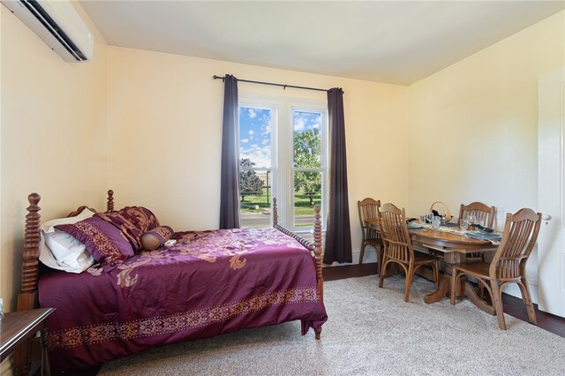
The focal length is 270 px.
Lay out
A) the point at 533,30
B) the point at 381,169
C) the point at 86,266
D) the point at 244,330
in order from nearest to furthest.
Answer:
the point at 86,266 < the point at 244,330 < the point at 533,30 < the point at 381,169

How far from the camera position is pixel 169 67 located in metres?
3.35

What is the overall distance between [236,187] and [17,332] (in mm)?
2416

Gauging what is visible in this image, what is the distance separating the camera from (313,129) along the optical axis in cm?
412

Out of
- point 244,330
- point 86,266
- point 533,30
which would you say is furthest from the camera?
point 533,30

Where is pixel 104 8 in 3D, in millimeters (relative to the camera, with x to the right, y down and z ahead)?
(-1644, -1661, 2479)

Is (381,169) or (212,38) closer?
(212,38)

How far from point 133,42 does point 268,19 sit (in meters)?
1.63

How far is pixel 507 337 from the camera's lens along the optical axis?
2146 millimetres

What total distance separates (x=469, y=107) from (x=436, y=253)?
1953 mm

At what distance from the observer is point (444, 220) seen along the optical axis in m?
3.41

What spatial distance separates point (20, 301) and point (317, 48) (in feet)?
11.4

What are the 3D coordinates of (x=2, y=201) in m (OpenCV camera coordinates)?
(-1.66, 0.08, 1.59)

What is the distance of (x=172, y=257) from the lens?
6.60 ft

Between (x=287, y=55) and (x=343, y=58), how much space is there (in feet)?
2.45

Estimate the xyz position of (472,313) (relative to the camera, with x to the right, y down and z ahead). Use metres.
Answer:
(1.81, 1.20, 2.55)

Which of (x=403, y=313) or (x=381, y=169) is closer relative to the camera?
(x=403, y=313)

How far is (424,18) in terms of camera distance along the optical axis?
8.62 feet

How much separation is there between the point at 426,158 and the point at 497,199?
1192 mm

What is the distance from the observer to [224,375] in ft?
5.74

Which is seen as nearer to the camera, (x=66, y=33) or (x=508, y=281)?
(x=66, y=33)

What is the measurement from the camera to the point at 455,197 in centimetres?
364

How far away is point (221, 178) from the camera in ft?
11.3
